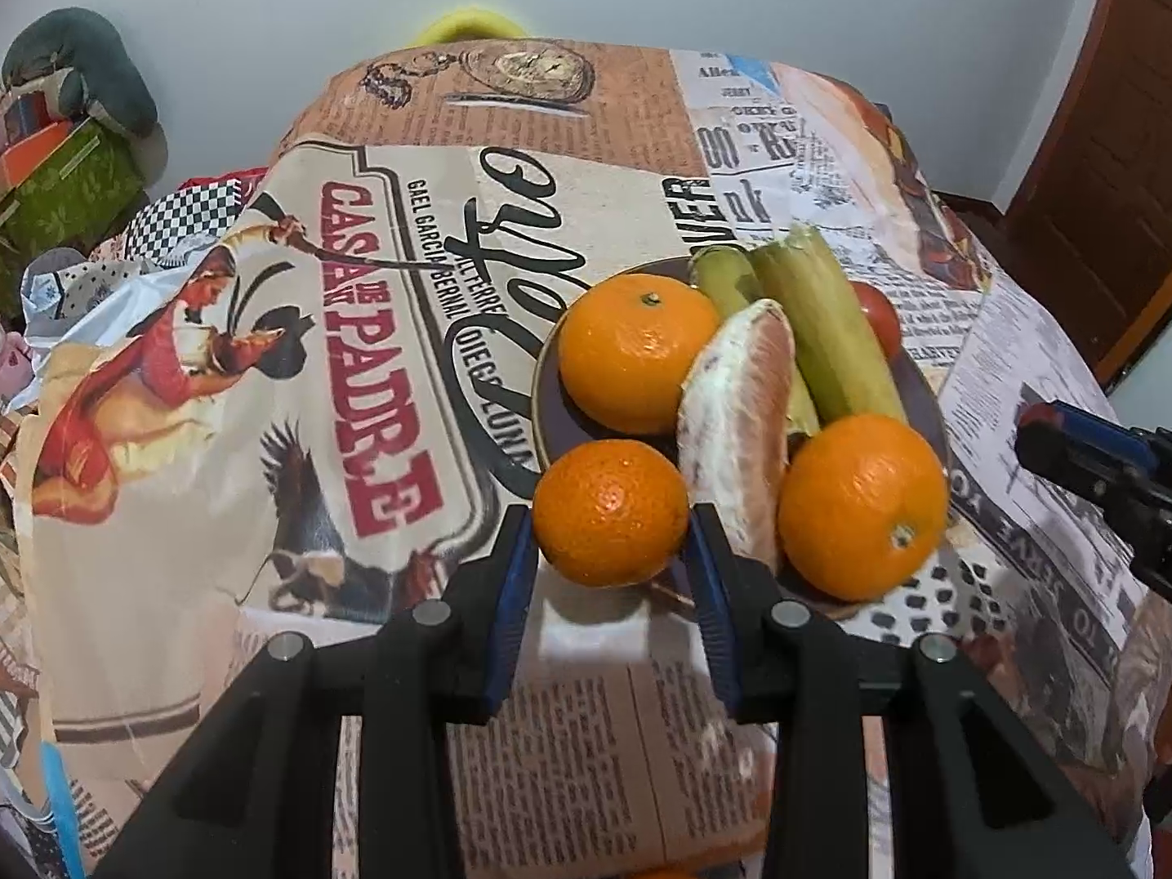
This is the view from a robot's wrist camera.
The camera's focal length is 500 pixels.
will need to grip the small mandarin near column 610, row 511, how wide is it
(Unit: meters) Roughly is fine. about 0.04 m
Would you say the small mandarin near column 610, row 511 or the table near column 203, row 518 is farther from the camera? the table
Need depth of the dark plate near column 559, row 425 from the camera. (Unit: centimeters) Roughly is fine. about 20 cm
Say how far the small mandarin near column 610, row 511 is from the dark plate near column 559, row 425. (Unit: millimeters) about 96 mm
